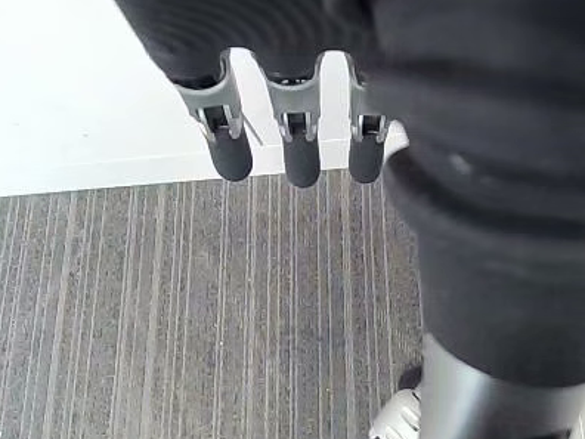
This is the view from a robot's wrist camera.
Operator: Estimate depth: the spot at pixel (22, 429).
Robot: 0.761 m from the camera.
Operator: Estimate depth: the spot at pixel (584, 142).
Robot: 0.057 m from the camera.
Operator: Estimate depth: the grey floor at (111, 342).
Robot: 0.757 m from the camera.
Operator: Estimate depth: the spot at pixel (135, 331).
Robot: 0.750 m from the camera.
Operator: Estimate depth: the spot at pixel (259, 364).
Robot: 0.681 m from the camera.
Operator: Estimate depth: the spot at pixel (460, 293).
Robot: 0.074 m from the camera.
